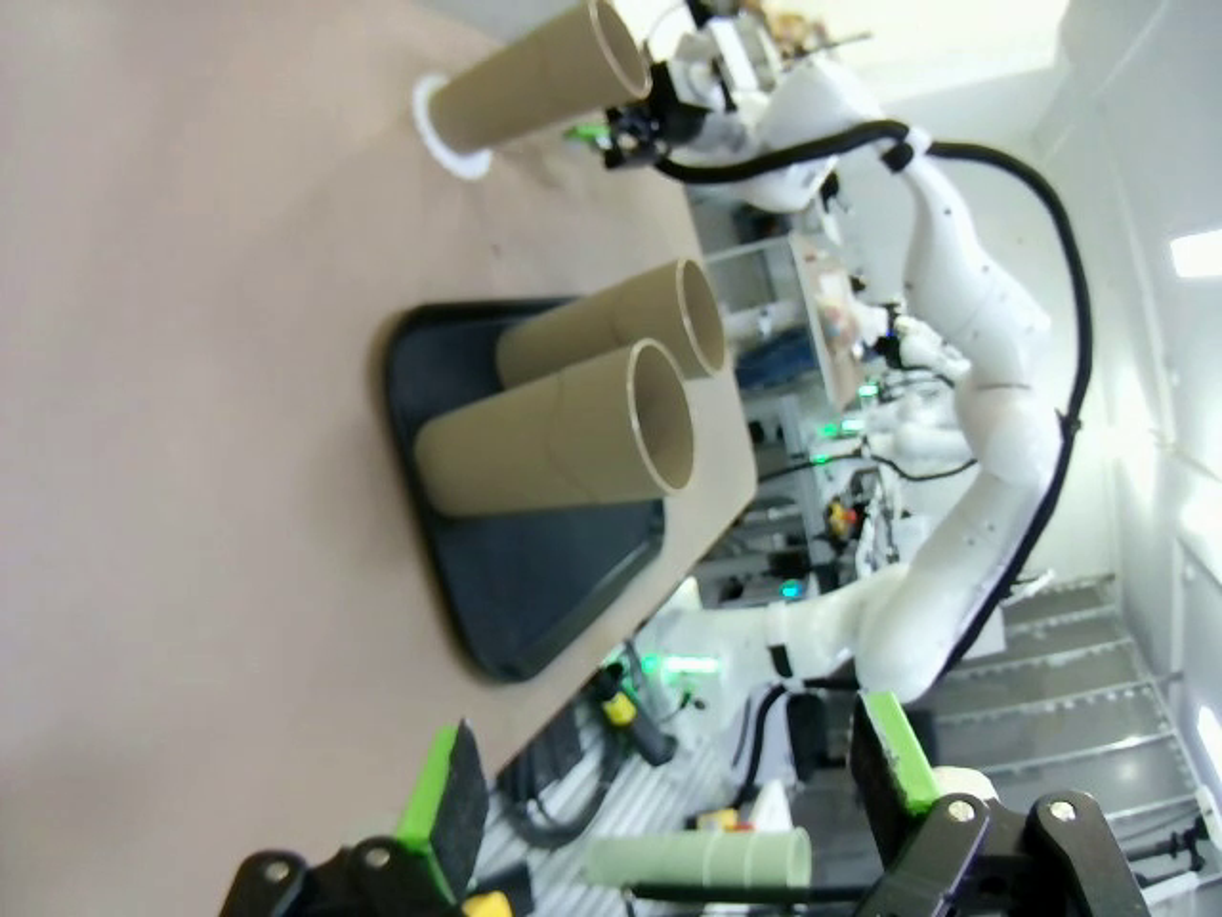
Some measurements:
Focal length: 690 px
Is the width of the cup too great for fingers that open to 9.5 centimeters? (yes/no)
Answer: no
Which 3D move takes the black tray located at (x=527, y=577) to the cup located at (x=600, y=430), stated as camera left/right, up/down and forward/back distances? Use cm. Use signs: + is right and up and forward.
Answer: (+5.6, +10.0, -16.1)
